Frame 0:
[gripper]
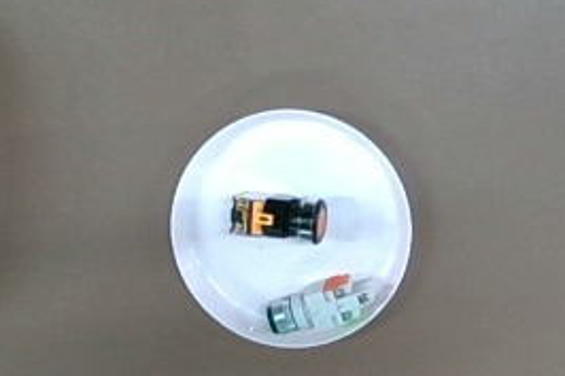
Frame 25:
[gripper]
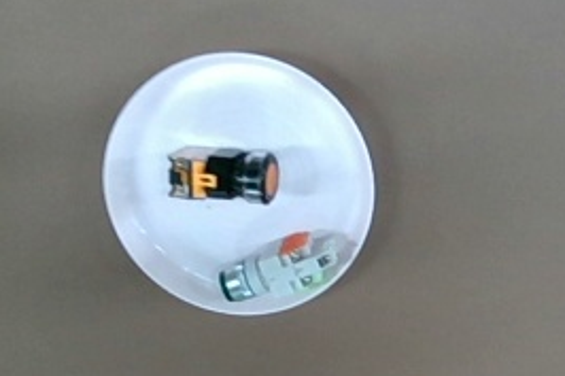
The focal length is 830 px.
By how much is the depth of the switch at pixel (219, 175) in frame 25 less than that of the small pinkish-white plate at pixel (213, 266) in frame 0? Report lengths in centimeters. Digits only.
11.6

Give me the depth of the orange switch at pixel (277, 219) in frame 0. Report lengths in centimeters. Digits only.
60.5

